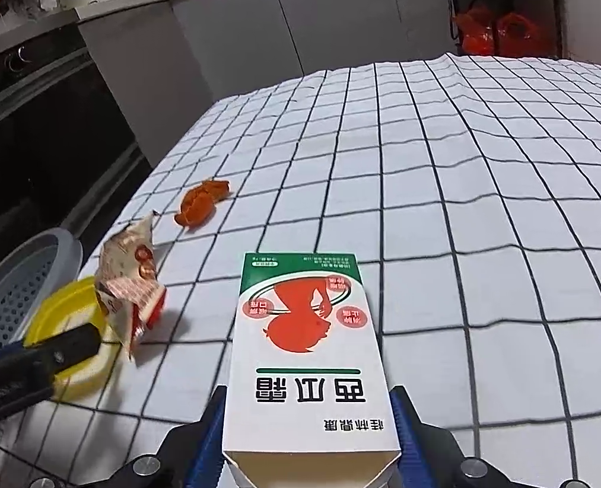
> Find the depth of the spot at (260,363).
4.3 inches
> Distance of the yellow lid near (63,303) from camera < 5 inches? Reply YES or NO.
NO
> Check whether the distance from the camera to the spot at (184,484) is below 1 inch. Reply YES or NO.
NO
